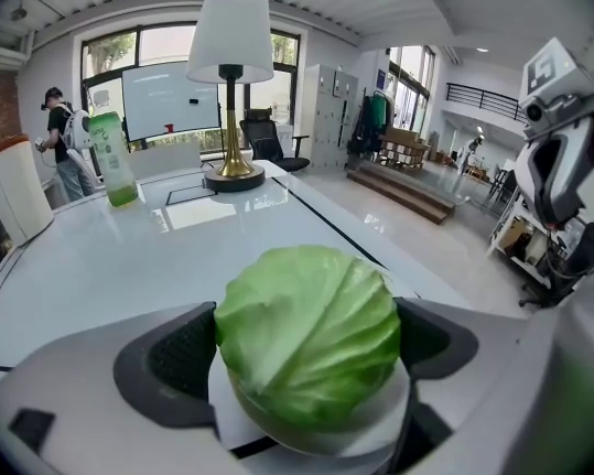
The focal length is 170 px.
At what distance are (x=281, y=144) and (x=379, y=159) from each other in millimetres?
2197

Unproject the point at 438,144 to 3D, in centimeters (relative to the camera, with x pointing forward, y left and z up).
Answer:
(412.2, -485.0, 308.2)

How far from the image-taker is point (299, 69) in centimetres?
211.9

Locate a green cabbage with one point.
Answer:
(310, 337)

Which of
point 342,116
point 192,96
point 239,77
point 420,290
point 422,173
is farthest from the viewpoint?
point 422,173

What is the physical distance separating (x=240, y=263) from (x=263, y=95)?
3.25m

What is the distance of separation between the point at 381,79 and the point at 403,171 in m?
2.25

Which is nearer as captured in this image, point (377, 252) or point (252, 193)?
point (377, 252)

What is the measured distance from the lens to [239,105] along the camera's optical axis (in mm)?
2181

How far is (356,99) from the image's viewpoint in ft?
7.48

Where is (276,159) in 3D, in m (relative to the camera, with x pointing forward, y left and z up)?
(2.014, 0.277, 1.015)

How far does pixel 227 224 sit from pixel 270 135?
214.3cm

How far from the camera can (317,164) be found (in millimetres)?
2814

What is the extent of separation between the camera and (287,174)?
38.5cm

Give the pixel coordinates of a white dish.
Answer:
(390,423)

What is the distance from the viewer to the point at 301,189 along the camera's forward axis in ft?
1.05

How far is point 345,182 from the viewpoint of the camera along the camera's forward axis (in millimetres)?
2624

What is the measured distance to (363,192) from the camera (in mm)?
2357

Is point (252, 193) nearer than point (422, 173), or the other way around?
point (252, 193)
